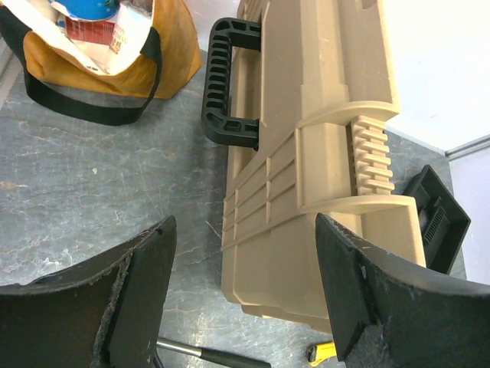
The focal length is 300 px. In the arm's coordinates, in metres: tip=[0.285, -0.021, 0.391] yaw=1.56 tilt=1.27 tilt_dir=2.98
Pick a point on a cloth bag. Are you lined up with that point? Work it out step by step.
Cloth bag: pixel (19, 21)
Going straight down, the gripper lands at: (145, 276)
Error right in the picture ≈ -0.180 m
Error up in the picture ≈ 0.238 m
Picture right, in the arm's axes = (cos(yaw), sin(yaw)) = (cos(1.56), sin(1.56)) = (0.011, 1.000)
Picture up, in the arm's axes = (-sin(yaw), cos(yaw)) = (-1.000, 0.011)
Move = error right × picture right + error up × picture up = -0.180 × (0.011, 1.000) + 0.238 × (-1.000, 0.011) = (-0.240, -0.177) m
Goal = tip + move = (0.285, -0.021) + (-0.240, -0.177) = (0.045, -0.198) m
Distance to move = √((-0.240)² + (-0.177)²) = 0.298 m
Lined up (within 0.02 m)? 0.298 ≥ 0.02, so no
